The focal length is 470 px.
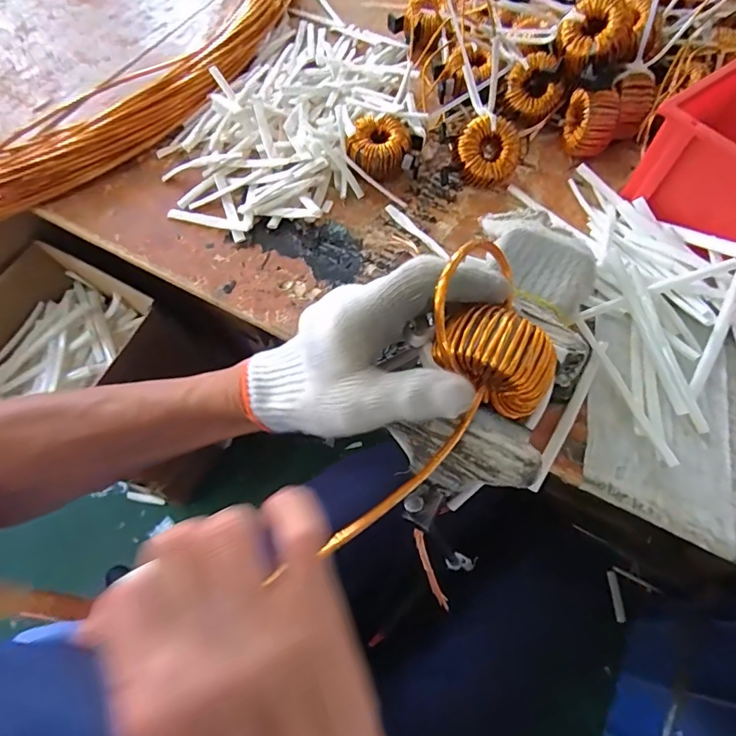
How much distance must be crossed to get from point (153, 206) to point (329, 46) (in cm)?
36.0

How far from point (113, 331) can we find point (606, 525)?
122.1cm

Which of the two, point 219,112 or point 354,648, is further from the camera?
point 219,112

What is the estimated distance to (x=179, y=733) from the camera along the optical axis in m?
0.164

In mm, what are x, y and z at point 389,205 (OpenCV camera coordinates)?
(25, -188, 544)

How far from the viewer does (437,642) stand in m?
1.298

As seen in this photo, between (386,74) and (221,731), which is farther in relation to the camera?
(386,74)

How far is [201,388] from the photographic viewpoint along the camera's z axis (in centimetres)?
30.8

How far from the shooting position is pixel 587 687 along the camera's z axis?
1061 millimetres

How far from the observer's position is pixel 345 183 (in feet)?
1.797

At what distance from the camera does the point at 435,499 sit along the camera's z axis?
32.9cm

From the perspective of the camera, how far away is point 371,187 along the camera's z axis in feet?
1.803

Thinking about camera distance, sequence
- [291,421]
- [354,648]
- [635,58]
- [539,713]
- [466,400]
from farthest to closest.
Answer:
[539,713] → [635,58] → [291,421] → [466,400] → [354,648]

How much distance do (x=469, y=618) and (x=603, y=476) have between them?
42.43 inches

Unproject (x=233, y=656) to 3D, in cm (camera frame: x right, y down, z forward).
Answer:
(-4.9, 10.5, 17.1)

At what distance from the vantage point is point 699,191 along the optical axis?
457mm

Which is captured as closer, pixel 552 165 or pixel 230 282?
pixel 230 282

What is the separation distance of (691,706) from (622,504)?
25.75 inches

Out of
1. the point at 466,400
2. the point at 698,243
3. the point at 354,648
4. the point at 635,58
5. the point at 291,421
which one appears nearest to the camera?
the point at 354,648

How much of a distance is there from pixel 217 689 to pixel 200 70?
664mm

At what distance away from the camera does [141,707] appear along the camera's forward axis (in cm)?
16.6

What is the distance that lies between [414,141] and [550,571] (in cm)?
113.5

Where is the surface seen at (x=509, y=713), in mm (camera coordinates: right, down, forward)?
(340, 834, 1130)
